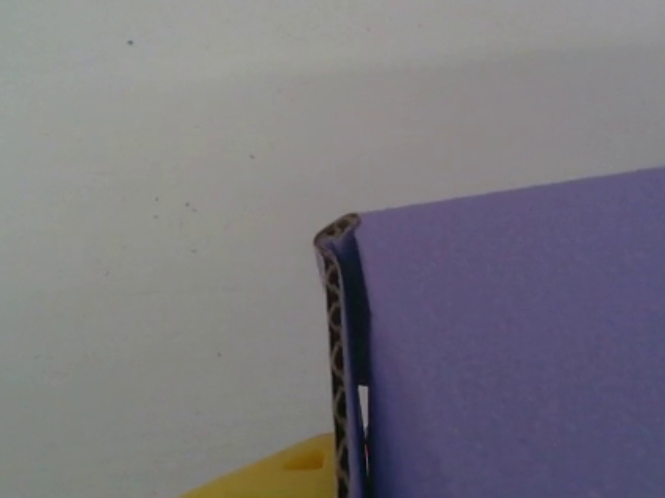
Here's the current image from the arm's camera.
[INFO] closer to viewer point (381, 82) vs point (247, 283): Point (247, 283).
[INFO] est. distance point (172, 277) to point (178, 311): 0.5 inches.
[INFO] point (33, 91) camera distance: 8.5 inches.
[INFO] point (172, 277) depth from viewpoint: 7.7 inches.
[INFO] depth of point (178, 311): 7.5 inches.
[INFO] spatial distance point (33, 91) to point (77, 123): 0.8 inches.
[INFO] point (381, 82) to point (525, 183) dist: 2.5 inches.
[INFO] lens-to-point (77, 123) distance: 8.4 inches.
